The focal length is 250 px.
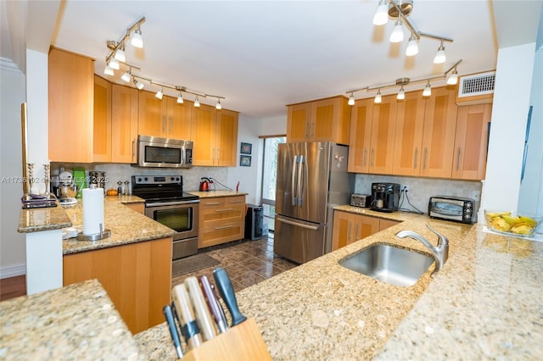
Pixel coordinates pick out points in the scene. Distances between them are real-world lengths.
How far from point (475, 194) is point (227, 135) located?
11.7ft

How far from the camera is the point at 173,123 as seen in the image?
12.0ft

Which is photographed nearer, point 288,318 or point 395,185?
point 288,318

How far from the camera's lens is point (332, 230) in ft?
10.5

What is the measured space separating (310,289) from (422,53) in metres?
2.01

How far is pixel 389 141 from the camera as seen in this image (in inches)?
121

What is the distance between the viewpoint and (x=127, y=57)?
228 centimetres

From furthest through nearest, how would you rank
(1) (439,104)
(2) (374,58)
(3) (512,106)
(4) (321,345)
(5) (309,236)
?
(5) (309,236) > (1) (439,104) > (2) (374,58) > (3) (512,106) > (4) (321,345)

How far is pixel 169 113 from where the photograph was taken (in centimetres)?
361

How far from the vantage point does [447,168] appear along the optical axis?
2.67 meters

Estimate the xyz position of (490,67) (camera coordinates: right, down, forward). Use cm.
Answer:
(188, -97, 214)

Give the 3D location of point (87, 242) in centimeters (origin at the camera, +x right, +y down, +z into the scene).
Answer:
(-110, 37, 149)

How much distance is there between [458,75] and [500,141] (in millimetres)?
1135

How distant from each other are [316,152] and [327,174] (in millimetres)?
344

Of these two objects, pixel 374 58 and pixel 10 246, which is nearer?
pixel 374 58

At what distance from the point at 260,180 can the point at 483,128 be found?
3718mm

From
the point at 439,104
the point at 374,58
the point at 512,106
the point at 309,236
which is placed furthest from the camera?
the point at 309,236

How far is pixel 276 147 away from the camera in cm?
519

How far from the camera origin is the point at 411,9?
134 centimetres

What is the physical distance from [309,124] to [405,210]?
1.70 metres

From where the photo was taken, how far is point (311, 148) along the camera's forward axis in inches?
129

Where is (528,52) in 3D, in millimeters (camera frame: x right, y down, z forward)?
(1560, -781, 1512)
